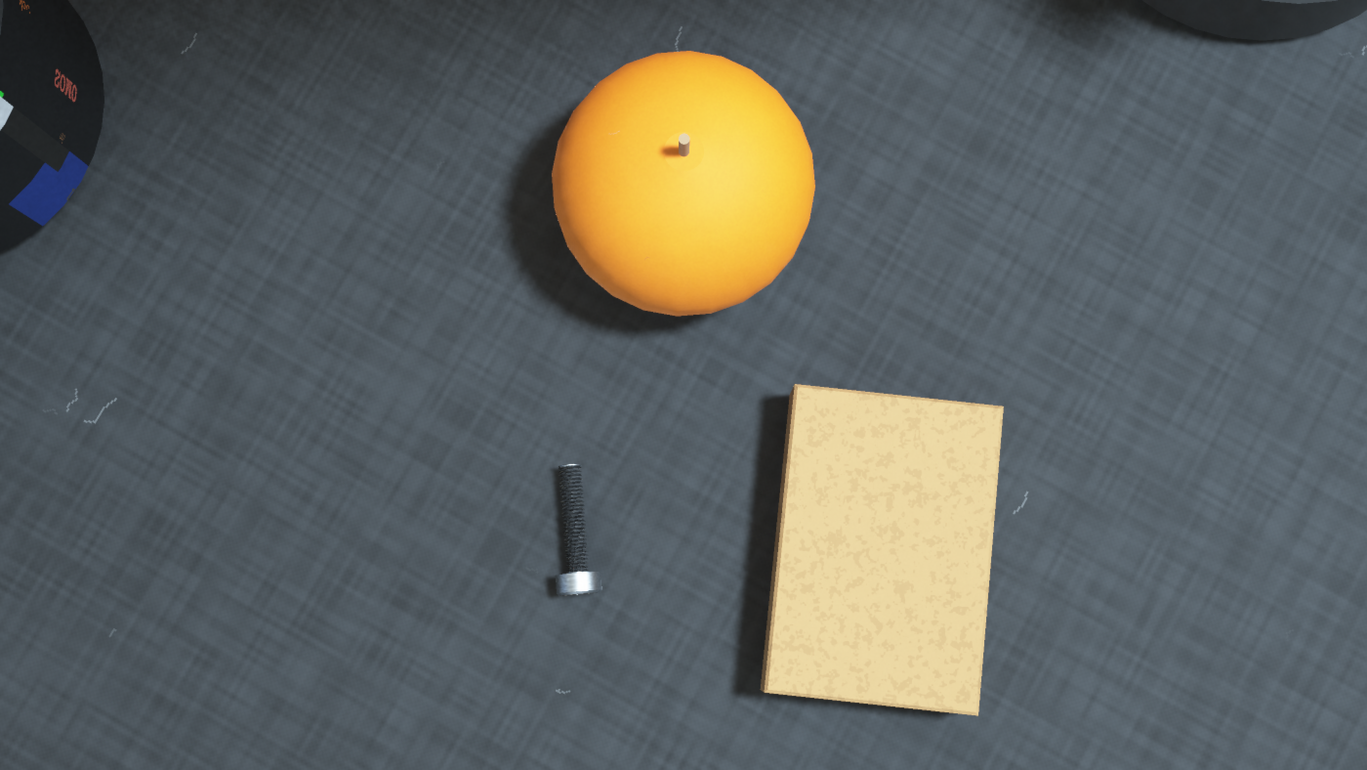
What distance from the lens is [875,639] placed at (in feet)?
1.366

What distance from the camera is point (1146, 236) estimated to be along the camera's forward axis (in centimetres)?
45.1

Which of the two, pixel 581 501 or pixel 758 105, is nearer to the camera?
pixel 758 105

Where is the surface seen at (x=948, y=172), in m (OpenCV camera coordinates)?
(0.070, -0.056, 0.453)

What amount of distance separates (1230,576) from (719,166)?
6.70 inches

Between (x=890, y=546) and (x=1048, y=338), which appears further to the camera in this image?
(x=1048, y=338)

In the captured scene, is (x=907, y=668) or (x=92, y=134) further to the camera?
(x=92, y=134)

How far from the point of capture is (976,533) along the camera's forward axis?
1.378ft

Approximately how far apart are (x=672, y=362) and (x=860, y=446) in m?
0.056

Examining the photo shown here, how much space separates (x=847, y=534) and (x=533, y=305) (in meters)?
0.101

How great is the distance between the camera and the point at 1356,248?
0.451 metres

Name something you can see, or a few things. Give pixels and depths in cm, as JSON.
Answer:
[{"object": "box", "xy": [883, 550], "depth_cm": 41.9}]

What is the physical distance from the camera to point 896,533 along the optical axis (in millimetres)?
420

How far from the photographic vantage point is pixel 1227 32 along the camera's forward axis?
45.2 cm

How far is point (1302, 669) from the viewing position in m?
0.436

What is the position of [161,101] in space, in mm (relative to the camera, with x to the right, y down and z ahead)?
(-138, -75, 455)

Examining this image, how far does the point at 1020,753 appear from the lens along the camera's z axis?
43.2 cm

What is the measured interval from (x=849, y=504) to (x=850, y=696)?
0.046 metres
